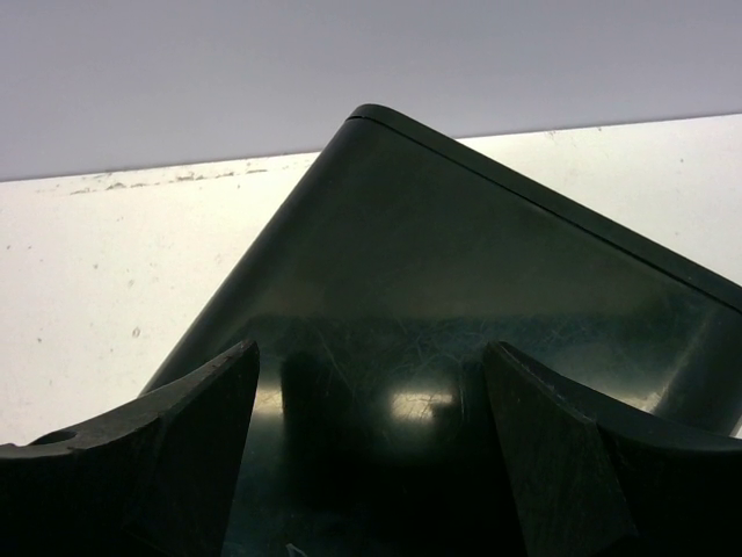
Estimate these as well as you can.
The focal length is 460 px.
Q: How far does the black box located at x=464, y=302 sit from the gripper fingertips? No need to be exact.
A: The straight-line distance between the gripper tips and the black box located at x=464, y=302 is 0.04 m.
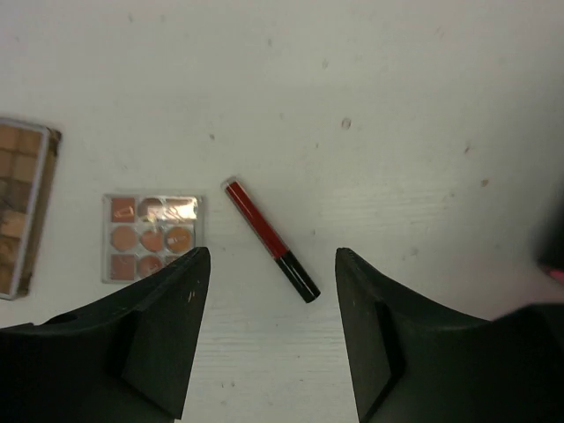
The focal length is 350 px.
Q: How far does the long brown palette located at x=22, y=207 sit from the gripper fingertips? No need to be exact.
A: The straight-line distance between the gripper tips and the long brown palette located at x=22, y=207 is 0.21 m.
